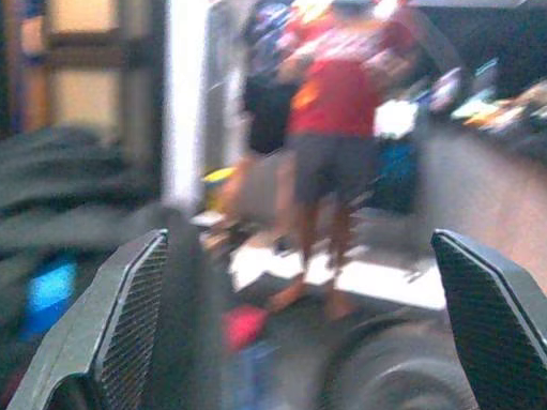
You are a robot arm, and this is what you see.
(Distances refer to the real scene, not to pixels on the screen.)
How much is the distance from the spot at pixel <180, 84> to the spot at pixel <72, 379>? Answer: Approx. 1.263 m
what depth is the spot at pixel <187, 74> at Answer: Approx. 1.277 m
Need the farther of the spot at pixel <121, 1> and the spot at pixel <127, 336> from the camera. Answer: The spot at pixel <121, 1>
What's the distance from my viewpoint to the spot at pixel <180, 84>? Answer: Approx. 1.247 m
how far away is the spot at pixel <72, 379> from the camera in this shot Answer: Approx. 0.067 m
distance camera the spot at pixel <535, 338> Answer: Approx. 0.076 m
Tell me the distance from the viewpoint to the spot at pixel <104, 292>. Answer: Approx. 0.083 m
